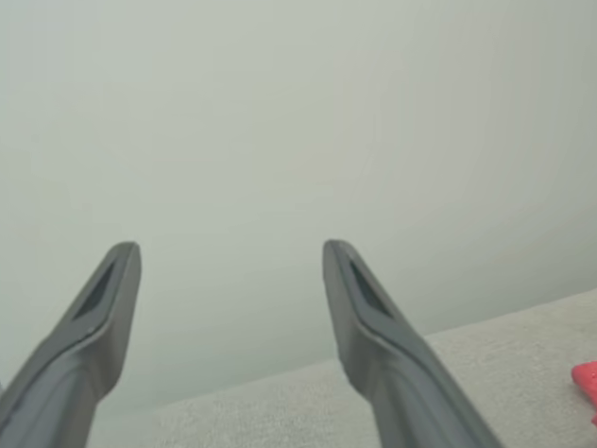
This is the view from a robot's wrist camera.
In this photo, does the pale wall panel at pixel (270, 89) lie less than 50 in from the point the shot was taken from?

Yes.

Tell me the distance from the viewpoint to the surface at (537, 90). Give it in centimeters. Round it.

69 cm.

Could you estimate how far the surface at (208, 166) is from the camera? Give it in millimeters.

596 mm.

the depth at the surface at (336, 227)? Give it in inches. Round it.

26 in.

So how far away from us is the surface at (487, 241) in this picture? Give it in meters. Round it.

0.74 m.

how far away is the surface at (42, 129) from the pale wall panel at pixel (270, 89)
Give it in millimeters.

292 mm.

